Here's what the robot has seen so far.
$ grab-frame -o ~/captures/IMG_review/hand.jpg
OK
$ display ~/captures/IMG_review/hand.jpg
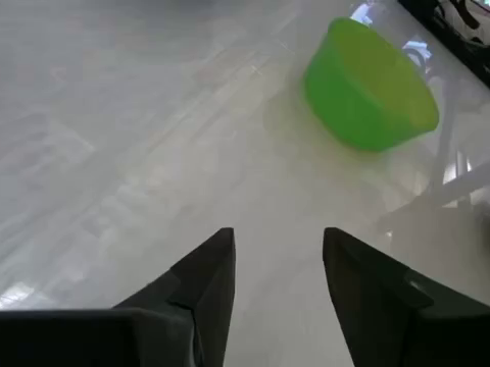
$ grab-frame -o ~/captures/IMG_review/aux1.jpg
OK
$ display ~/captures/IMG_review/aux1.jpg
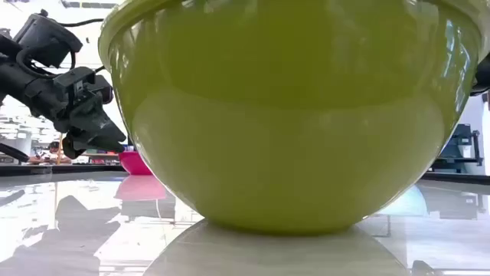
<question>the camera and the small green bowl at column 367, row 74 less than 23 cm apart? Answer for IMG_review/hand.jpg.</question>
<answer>no</answer>
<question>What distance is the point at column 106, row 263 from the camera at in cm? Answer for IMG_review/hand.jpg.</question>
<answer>around 14.5 cm</answer>
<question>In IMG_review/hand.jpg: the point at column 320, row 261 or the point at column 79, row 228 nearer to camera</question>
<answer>the point at column 79, row 228</answer>
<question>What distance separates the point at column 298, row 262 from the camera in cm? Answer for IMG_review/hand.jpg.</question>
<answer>around 19.7 cm</answer>
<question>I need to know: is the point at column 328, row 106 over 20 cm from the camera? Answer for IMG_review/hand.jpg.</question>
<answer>yes</answer>
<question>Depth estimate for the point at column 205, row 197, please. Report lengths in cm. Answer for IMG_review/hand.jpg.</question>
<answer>around 18.8 cm</answer>
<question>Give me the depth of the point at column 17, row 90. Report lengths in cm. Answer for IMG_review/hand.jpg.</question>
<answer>around 16.5 cm</answer>
